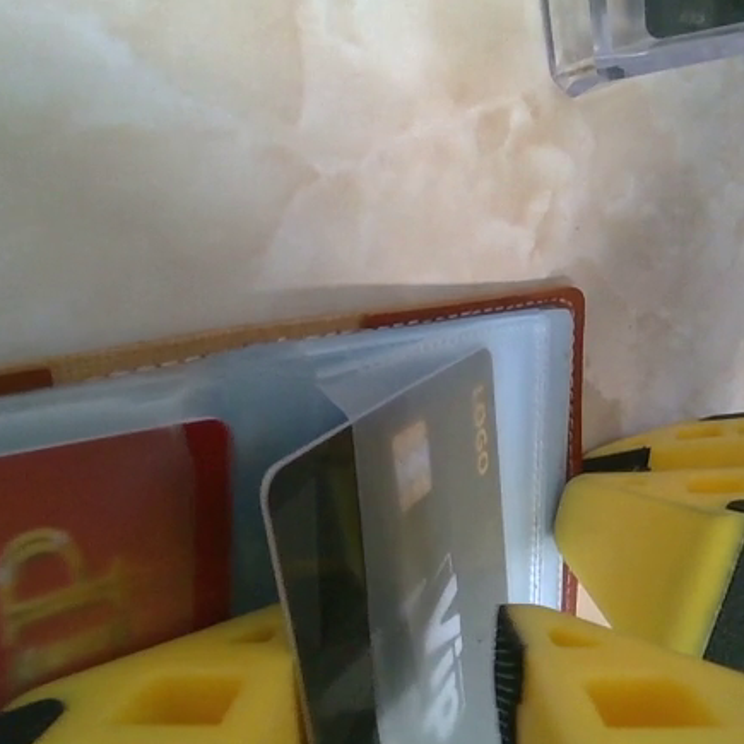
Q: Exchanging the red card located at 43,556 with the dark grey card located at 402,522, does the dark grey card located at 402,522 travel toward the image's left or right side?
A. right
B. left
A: B
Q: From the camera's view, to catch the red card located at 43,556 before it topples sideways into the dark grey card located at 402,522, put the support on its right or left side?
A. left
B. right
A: B
